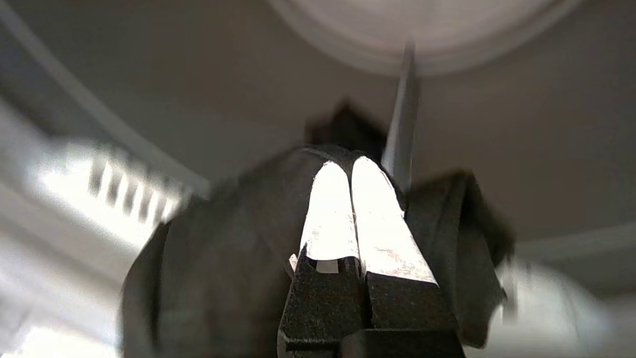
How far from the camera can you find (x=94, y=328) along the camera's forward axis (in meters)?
0.25

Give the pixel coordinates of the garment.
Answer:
[220, 263]

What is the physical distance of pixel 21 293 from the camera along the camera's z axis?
0.23 m

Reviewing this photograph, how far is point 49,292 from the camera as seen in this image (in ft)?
0.77

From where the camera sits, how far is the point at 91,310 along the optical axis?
247 millimetres

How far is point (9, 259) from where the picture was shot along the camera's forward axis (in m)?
0.22
